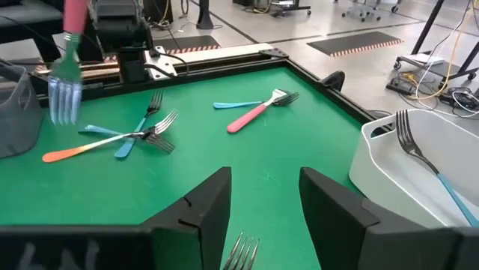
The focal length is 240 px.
> Determine the displacement, expressed in the gripper frame, that brings the fingertips to the blue handle near x=462, y=207. [centimetres] Reply in plain English.
Head 25.5 centimetres to the right, 12.6 centimetres down and 14.8 centimetres forward.
> Compute the distance along the gripper's forward axis from the finger tips to the pink handle near x=245, y=119. [centimetres] Reply in plain English.
Close to 32.3 centimetres.
> How much approach distance remains between the fingertips and the fork near x=409, y=146? [centimetres] Reply in plain English.
Still 22.5 centimetres.
> Can you see if the fork near x=409, y=146 is left of the fingertips? Return a boolean.
False
